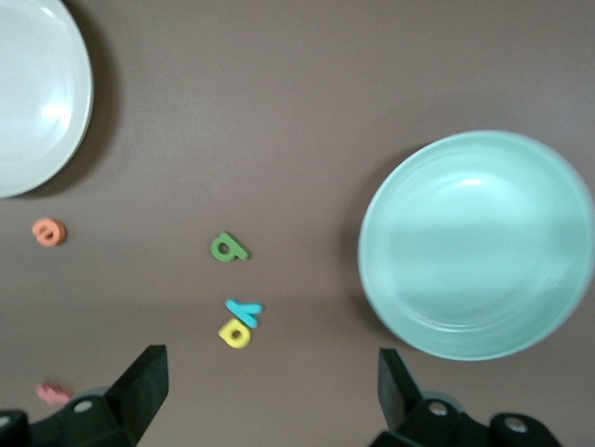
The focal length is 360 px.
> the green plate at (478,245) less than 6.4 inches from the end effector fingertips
No
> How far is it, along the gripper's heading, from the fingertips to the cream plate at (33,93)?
Around 7.2 inches
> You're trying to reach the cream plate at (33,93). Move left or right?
Left
